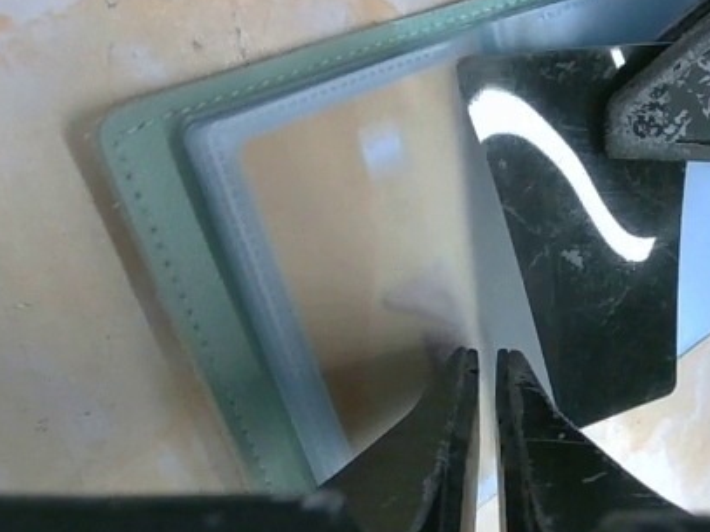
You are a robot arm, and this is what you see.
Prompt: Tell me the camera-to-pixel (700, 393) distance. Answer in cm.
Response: 21.1 centimetres

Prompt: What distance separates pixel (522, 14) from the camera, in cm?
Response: 15.4 centimetres

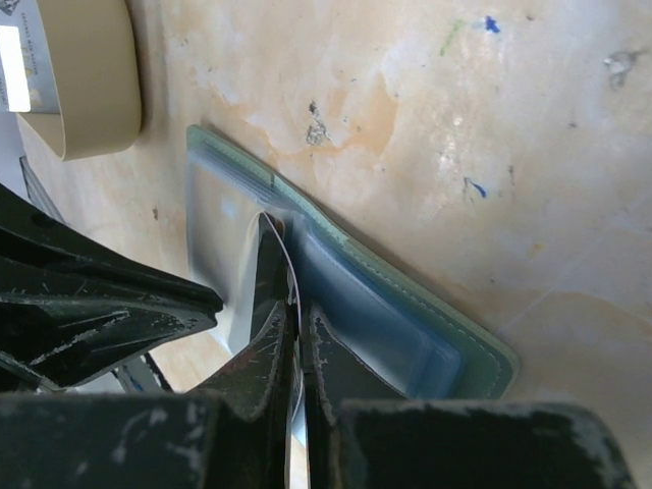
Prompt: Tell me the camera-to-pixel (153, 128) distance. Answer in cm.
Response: 24.0 centimetres

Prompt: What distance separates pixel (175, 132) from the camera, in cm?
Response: 22.0 centimetres

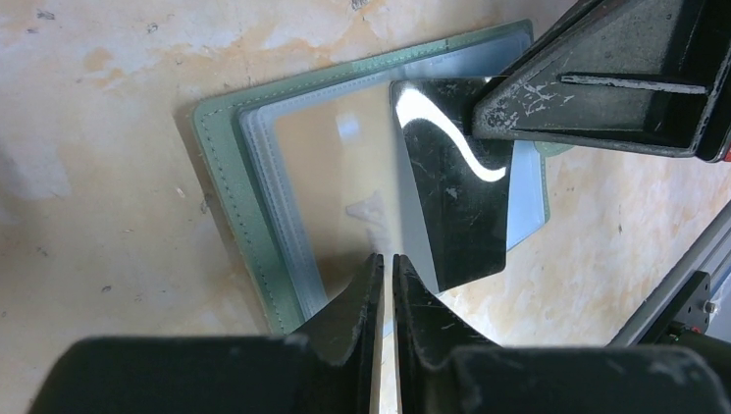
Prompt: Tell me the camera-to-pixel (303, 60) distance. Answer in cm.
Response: 14.0 centimetres

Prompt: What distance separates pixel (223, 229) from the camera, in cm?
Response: 13.4 centimetres

